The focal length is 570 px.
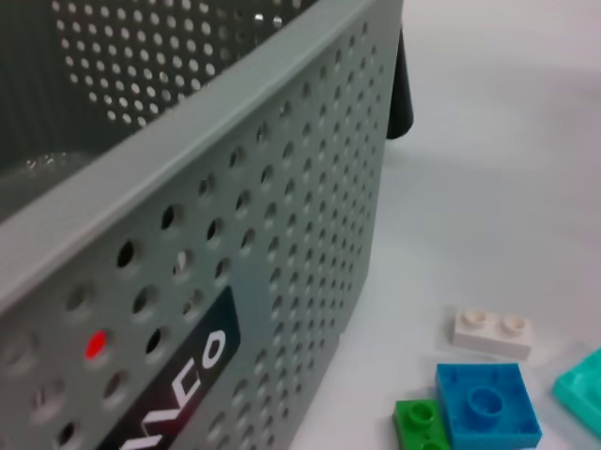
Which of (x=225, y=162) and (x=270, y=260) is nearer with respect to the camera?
(x=225, y=162)

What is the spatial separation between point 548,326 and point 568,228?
0.242 feet

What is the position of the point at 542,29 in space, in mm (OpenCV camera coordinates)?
(222, -179, 517)

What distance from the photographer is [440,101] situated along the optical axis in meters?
0.417

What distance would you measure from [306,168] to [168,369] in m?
0.061

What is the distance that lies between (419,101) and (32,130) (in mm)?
259

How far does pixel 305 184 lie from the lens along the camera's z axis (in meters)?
0.144

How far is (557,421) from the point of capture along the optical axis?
0.220 m

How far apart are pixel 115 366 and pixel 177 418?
0.029 meters

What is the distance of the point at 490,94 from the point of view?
424 mm

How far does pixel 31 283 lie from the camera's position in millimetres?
61

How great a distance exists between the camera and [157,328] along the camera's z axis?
0.099 meters

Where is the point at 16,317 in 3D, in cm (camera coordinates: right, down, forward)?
(-3.4, 1.1, 7.0)

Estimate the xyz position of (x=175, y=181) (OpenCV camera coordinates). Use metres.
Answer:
(-0.019, -0.008, 0.093)

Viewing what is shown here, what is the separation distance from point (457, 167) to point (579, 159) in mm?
75

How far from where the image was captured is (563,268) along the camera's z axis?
282mm

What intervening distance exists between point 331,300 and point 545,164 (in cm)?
21.6

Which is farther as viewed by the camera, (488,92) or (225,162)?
(488,92)

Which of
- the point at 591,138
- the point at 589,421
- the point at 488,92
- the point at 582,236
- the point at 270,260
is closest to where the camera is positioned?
the point at 270,260

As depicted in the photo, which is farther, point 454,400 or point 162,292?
point 454,400

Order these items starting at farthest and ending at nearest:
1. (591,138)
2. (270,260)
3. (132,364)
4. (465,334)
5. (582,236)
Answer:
(591,138)
(582,236)
(465,334)
(270,260)
(132,364)

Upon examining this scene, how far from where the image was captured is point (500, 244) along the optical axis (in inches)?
11.70

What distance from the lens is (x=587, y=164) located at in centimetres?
35.0
